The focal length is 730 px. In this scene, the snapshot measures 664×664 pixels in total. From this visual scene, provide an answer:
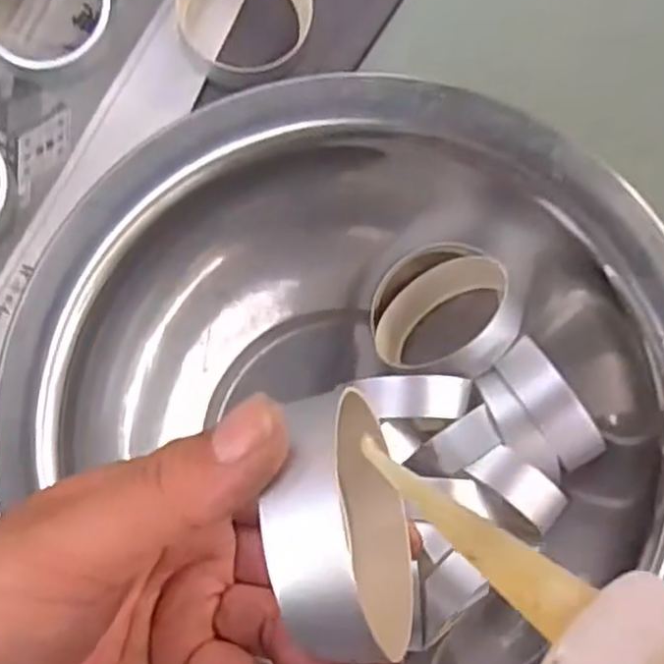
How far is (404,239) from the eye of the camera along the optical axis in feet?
1.272

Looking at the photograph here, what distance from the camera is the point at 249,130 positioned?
0.334 metres

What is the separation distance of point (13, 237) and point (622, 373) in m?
0.300

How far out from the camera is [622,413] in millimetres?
352

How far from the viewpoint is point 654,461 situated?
34.0 centimetres

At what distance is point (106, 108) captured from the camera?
38.5cm

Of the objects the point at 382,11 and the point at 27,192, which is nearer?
the point at 27,192

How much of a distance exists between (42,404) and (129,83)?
17.5 centimetres

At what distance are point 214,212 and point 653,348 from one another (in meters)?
0.205

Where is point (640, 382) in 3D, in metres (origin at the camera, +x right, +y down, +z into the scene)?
(0.138, 0.027, 0.350)

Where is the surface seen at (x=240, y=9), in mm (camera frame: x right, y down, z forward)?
(-49, -155, 404)

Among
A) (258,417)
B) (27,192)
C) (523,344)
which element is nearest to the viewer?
(258,417)

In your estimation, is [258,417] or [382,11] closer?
[258,417]

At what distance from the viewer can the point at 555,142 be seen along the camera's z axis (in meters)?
0.348

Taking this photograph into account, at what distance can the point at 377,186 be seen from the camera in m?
0.358

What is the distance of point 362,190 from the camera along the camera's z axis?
356mm

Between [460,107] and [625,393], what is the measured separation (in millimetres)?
147

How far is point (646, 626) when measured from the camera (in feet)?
0.388

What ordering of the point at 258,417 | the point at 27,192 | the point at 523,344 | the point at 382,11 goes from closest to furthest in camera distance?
the point at 258,417, the point at 523,344, the point at 27,192, the point at 382,11

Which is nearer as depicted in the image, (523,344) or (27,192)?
(523,344)

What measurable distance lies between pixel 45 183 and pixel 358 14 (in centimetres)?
18.1

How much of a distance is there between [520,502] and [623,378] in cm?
7.9

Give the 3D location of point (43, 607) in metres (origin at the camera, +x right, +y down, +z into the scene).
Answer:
(-0.067, 0.064, 0.154)
